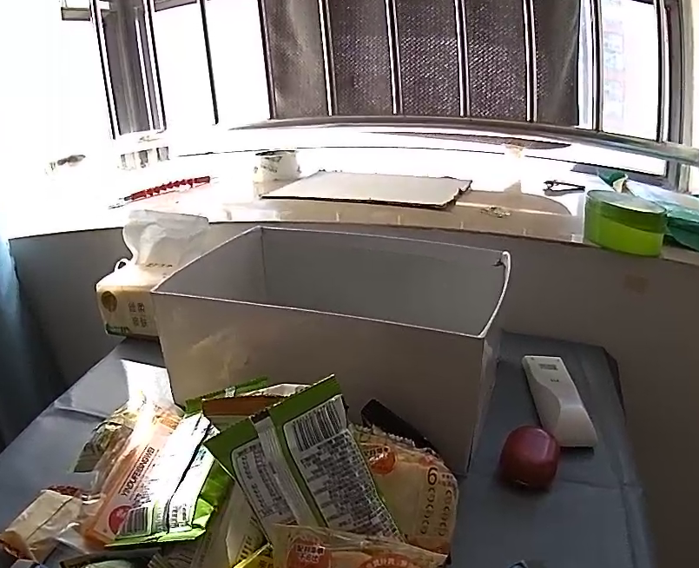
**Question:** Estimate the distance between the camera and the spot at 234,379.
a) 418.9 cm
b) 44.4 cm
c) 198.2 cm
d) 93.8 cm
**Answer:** b

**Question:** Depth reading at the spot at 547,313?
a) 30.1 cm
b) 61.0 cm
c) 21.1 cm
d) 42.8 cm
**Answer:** b

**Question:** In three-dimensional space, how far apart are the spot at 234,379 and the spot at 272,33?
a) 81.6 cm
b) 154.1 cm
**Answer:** a

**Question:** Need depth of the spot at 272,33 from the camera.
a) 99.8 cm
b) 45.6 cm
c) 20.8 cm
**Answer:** a

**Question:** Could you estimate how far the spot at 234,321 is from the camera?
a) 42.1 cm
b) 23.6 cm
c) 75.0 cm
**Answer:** a

